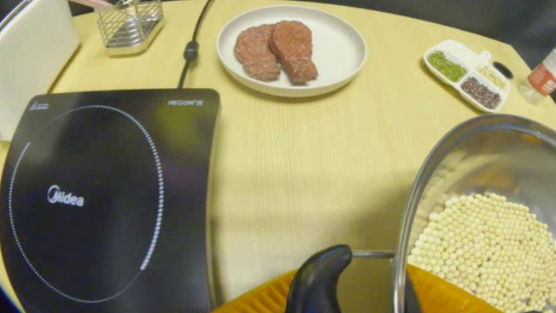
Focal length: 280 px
**Question:** Range to the surface at (227, 72) in centimeters?
**Answer:** approx. 35.6 centimetres

**Question:** Estimate the distance between the camera and the white plate at pixel (344, 47). Use centimeters.
**Answer:** approx. 38.7 centimetres

**Question:** Depth to the surface at (242, 21), please. Use centimeters.
**Answer:** approx. 38.8 centimetres

**Question:** What's the distance from my viewpoint to the surface at (542, 221) in centimeters?
**Answer:** approx. 16.7 centimetres

**Question:** How far does the camera sit from the surface at (550, 109) in centimeters?
**Answer:** approx. 36.3 centimetres

**Question:** Could you estimate how far the surface at (406, 157) is from the camera in centimeters?
**Answer:** approx. 29.4 centimetres

**Question:** Which is the far one, the surface at (474, 124) or the surface at (395, 204)?
**Answer:** the surface at (395, 204)

**Question:** I'm wondering how far the surface at (242, 21) is from the white plate at pixel (344, 47). Use centimeters.
**Answer:** approx. 17.3 centimetres

